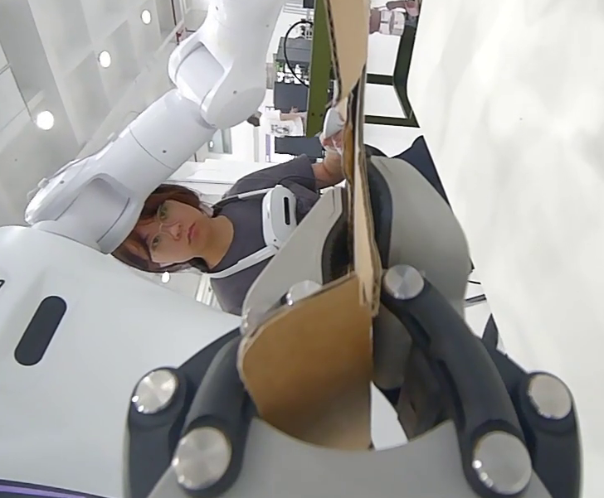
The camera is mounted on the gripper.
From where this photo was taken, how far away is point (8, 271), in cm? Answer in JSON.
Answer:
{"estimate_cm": 43.7}
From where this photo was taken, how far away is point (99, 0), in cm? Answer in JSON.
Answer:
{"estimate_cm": 504.1}
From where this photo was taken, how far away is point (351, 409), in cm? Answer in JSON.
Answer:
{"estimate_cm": 8.5}
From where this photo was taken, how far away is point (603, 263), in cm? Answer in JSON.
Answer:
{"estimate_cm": 23.1}
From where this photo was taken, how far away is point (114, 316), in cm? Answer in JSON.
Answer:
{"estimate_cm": 46.9}
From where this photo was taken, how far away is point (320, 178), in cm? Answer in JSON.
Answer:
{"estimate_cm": 105.1}
